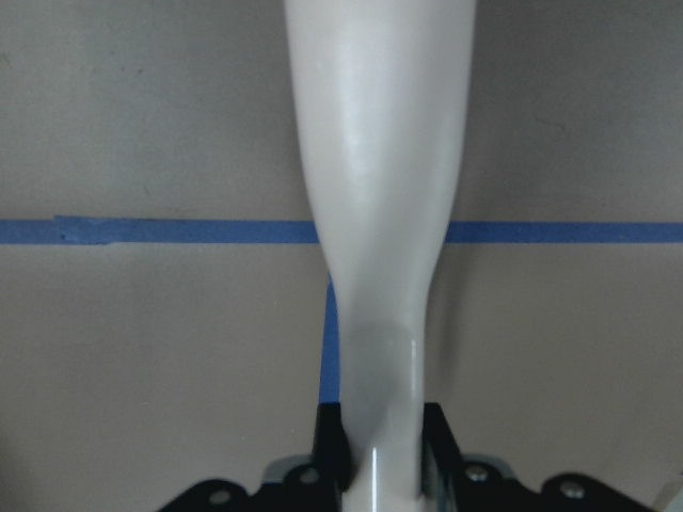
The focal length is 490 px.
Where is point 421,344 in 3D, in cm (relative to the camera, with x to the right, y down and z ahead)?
(2.1, 2.6, 14.1)

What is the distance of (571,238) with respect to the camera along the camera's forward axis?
20.2 cm

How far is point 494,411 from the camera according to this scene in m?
0.25

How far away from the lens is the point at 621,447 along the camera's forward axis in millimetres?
287

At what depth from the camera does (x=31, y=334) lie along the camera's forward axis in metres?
0.19

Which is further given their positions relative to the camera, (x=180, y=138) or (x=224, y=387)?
(x=224, y=387)

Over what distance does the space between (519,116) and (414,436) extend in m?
0.11

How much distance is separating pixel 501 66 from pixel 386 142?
65 millimetres

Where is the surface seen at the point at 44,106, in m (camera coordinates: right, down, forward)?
(-0.091, -0.044, 0.148)

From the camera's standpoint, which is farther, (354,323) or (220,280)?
(220,280)

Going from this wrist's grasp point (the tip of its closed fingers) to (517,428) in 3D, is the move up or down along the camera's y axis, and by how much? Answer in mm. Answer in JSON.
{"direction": "down", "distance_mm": 34}

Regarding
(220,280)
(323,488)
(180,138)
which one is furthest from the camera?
(220,280)

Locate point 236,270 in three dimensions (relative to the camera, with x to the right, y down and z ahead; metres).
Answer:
(-0.042, 0.007, 0.187)

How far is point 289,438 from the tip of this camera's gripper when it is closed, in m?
0.10

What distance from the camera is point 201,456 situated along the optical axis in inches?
9.42

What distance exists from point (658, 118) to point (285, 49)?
0.14 meters

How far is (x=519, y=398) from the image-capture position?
9.86 inches

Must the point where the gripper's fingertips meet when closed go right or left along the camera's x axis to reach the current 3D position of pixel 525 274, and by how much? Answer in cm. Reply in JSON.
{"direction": "right", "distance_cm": 6.4}

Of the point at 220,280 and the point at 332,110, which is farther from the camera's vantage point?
the point at 220,280

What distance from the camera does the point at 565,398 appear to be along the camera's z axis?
256 mm

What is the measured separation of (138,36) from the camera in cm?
14.2

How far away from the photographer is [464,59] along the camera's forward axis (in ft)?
0.41

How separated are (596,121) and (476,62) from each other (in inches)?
2.05

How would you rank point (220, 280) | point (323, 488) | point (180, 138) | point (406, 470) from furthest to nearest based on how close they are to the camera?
point (220, 280)
point (180, 138)
point (406, 470)
point (323, 488)

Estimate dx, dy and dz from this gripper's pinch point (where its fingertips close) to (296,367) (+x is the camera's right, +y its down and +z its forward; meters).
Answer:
(-0.034, -0.009, 0.058)

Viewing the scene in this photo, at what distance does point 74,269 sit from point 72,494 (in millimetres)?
135

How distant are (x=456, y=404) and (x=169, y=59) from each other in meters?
0.20
